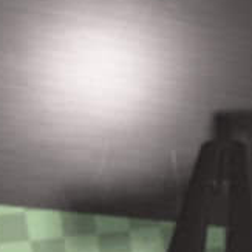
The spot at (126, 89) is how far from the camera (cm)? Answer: Close to 14.9 cm.
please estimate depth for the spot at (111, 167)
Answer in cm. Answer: 16.0 cm, roughly.
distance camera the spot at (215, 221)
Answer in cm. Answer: Its depth is about 16.2 cm.
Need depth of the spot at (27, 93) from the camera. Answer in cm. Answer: The spot at (27, 93) sits about 15.4 cm away.
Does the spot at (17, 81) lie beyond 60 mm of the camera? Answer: yes
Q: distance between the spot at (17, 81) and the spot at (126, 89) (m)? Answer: Approximately 0.035 m.
